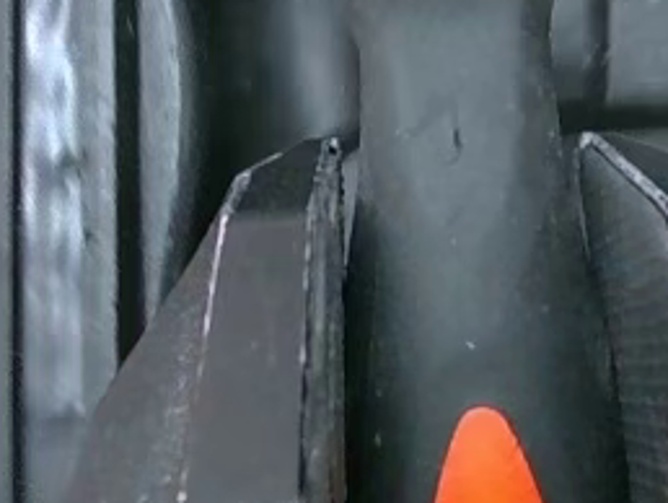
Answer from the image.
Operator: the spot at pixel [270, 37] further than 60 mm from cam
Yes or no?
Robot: Yes
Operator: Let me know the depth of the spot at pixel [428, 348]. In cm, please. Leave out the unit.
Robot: 8.1
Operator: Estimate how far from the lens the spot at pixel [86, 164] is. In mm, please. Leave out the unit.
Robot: 108
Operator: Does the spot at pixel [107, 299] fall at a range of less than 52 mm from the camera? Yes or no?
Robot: No
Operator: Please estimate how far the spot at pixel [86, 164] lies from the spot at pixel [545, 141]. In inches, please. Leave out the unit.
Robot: 1.9
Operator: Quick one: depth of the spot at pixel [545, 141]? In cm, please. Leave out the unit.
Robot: 8.6
